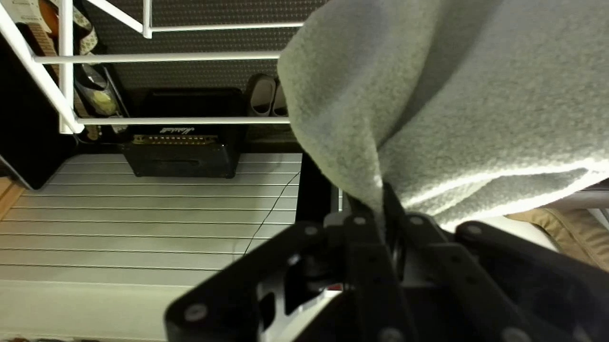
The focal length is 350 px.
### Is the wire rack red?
No, it's white.

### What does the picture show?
A black robotic gripper holds a soft grey cloth beside a white wire rack, with a small black Marshall amp on a slatted white surface behind.

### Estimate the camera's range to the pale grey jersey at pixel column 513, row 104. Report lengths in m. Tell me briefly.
0.13m or so.

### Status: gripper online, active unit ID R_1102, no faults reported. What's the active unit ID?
The active unit ID is R_1102.

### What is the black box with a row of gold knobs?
A Marshall amp or speaker.

